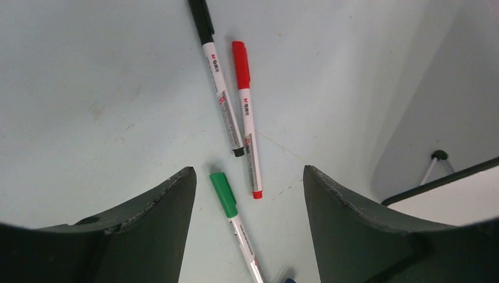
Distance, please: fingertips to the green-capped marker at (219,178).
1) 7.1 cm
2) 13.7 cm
1
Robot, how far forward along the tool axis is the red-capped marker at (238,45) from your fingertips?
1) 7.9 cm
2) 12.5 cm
2
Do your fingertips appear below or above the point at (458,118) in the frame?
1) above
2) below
2
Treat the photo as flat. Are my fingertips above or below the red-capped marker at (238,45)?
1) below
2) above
1
